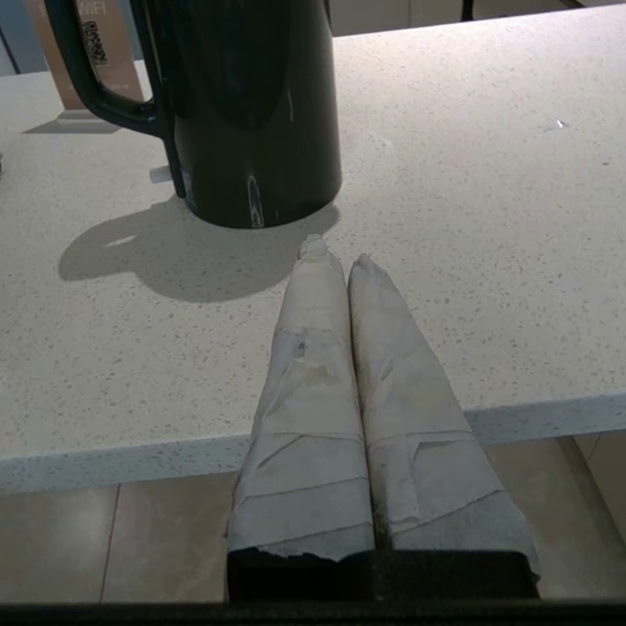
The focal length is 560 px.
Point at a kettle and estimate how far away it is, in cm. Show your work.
Position in the image: (251, 104)
Endpoints: (94, 114), (337, 114)
Span in the image = 337 - 94 = 243 px
Physical span ≈ 18.1 cm
Depth = focal length * physical span / span in the image = 560 * 18.1 / 243 = 41.7 cm
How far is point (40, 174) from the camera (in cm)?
53.7
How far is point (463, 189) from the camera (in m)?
0.460
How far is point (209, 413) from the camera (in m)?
0.325
